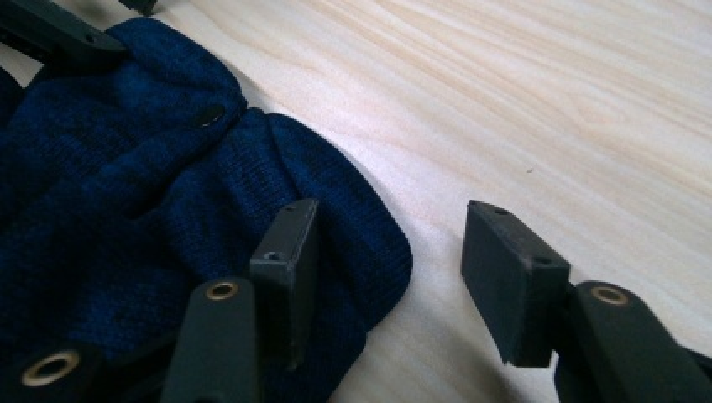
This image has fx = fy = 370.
Estimate how far from the lens point [54, 126] is.
[1] 10.9 cm
[2] 46.0 cm
[3] 28.4 cm
[4] 17.6 cm
[1]
Estimate how far from the lens point [131, 272] is.
[1] 33.6 cm
[2] 16.8 cm
[3] 4.2 cm
[4] 8.4 cm
[4]
Estimate how far from the lens point [526, 20] is.
[1] 7.9 cm
[2] 5.6 cm
[3] 11.0 cm
[4] 15.4 cm
[4]
Estimate how far from the lens point [664, 160] is.
[1] 2.6 cm
[2] 12.2 cm
[3] 5.7 cm
[4] 26.2 cm
[2]
Estimate how far from the lens point [272, 333] is.
[1] 13.0 cm
[2] 6.9 cm
[3] 2.0 cm
[4] 3.7 cm
[2]
Estimate how far from the lens point [141, 89] is.
[1] 20.1 cm
[2] 14.0 cm
[2]
Can you tell how far point [146, 346] is from the camera?
[1] 3.9 cm
[2] 6.2 cm
[2]
